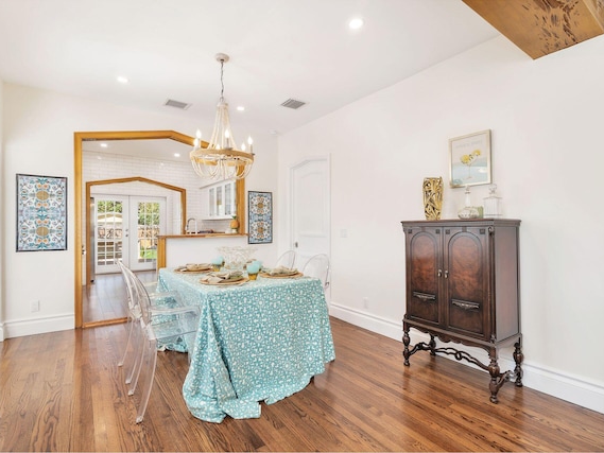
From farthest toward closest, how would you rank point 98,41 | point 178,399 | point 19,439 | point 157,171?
1. point 157,171
2. point 98,41
3. point 178,399
4. point 19,439

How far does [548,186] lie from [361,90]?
2107 mm

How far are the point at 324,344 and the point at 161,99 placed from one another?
3.37m

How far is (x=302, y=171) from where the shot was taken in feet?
16.3

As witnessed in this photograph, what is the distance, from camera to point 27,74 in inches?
128

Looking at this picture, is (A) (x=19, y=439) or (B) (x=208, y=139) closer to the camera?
(A) (x=19, y=439)

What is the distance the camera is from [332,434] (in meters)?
1.86

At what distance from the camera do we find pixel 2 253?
3.41 metres

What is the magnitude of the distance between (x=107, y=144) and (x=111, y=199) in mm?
2269

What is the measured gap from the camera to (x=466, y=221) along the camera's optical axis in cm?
241

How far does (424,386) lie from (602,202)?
5.75 feet

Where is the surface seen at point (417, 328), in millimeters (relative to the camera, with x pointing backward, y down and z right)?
(-2788, 874, 989)

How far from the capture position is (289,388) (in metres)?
2.29

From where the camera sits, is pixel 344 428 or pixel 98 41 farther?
pixel 98 41

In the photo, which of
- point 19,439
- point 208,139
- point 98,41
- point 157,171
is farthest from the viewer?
point 157,171

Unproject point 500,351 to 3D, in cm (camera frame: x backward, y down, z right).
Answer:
(-264, 101, 160)

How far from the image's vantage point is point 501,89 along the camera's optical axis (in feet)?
8.74

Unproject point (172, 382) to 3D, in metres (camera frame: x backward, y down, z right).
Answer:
(-2.46, 1.21, -1.00)

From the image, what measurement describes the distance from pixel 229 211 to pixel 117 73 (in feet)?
9.72

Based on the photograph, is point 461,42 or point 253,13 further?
point 461,42

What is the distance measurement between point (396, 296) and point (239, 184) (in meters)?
2.90

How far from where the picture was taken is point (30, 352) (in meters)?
3.00

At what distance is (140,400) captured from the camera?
2.17 metres
